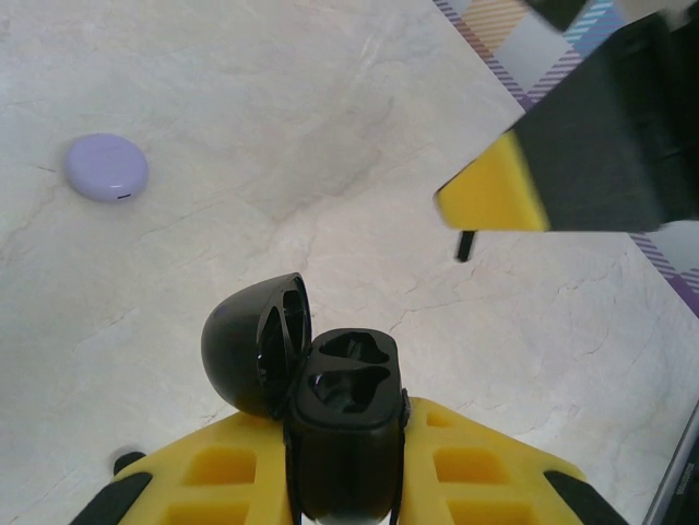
Which of the lavender disc at (106,166) or the spot at (664,174) is the shorter distance from the camera? Answer in a sentence. -> Between the lavender disc at (106,166) and the spot at (664,174), the one closer to the camera is the spot at (664,174).
More than 7 inches between the camera and the spot at (404,216)? -> Yes
Of the two, the spot at (457,392) and the spot at (507,456), which one is farther back? Answer in a sentence. -> Given the spot at (457,392) and the spot at (507,456), the farther one from the lens is the spot at (457,392).
Estimate the distance between the camera and the black charging case at (344,421). Answer in a sentence. -> The z-distance from the camera to the black charging case at (344,421) is 2.7 inches.
From this vantage point, how far off is the spot at (532,413)? Answer in a sentence. -> In camera coordinates, the spot at (532,413) has a depth of 13.9 inches.
I want to know how far the spot at (639,288) is from the camera. Answer in a sentence. -> In camera coordinates, the spot at (639,288) has a depth of 20.5 inches.
Estimate how far from the lens the spot at (380,380) is. Answer in a sentence. -> From the lens, the spot at (380,380) is about 3.4 inches away.
How far are the spot at (507,456) and the black charging case at (344,421) from each other? Answer in a sentence. -> distance from the spot at (507,456) to the black charging case at (344,421) is roughly 1.0 inches
